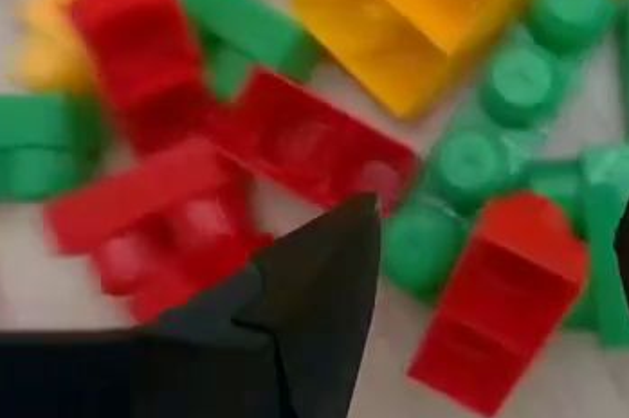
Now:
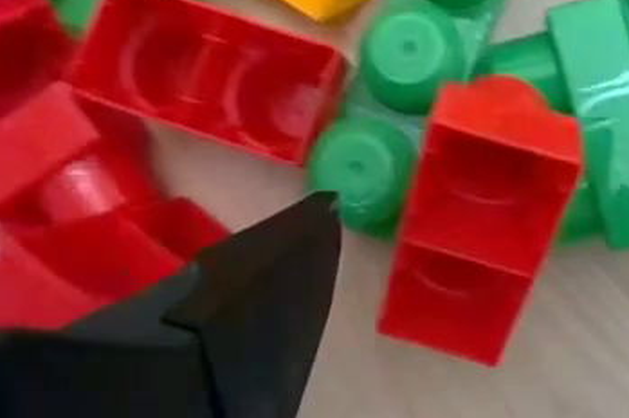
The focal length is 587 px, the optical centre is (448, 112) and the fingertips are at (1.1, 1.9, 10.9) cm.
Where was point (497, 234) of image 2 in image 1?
[511, 320]
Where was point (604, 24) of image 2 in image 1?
[623, 168]
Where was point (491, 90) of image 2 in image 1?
[525, 209]
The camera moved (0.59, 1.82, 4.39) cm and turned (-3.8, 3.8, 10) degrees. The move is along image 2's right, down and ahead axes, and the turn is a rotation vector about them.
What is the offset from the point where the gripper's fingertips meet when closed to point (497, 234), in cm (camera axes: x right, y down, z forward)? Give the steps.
Match in image 1: (511, 320)
Lens distortion: small
Corrected for the turn = (511, 320) rotated by (3.8, -3.8, -10) degrees = (502, 266)
Shift in y = 266 - 234 = 32 px
Pixels from centre = 266 - 112 = 154 px
Depth = (focal length * move down - pixels from centre * move ahead) / shift = (587 * 1.82 - 154 * 4.39) / 32 = (1068.34 - 676.06) / 32 = 392.28 / 32 = 12.3 cm
Right of the camera = (x - centre x) * depth / focal length = (497 - 448) * 12.3 / 587 = 1.0 cm
Down from the camera = (y - centre y) * depth / focal length = (234 - 112) * 12.3 / 587 = 2.6 cm
From the fingertips = (right, down, depth) - fingertips = (1.0, 2.6, 12.3) - (1.1, 1.9, 10.9) = (-0.1, 0.7, 1.4) cm
If I closed now, would that point be between the fingertips? maybe
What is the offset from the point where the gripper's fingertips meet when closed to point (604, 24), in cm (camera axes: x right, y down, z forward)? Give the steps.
Match in image 1: (623, 168)
Lens distortion: small
Corrected for the turn = (623, 168) rotated by (3.8, -3.8, -10) degrees = (585, 101)
Shift in y = 101 - 24 = 77 px
Pixels from centre = 101 - 112 = -11 px
Depth = (focal length * move down - pixels from centre * move ahead) / shift = (587 * 1.82 - (-11) * 4.39) / 77 = (1068.34 - (-48.29)) / 77 = 1116.63 / 77 = 14.5 cm
Right of the camera = (x - centre x) * depth / focal length = (604 - 448) * 14.5 / 587 = 3.9 cm
Down from the camera = (y - centre y) * depth / focal length = (24 - 112) * 14.5 / 587 = -2.2 cm
From the fingertips = (right, down, depth) - fingertips = (3.9, -2.2, 14.5) - (1.1, 1.9, 10.9) = (2.8, -4.1, 3.6) cm
If I closed now, would that point be between the fingertips? no
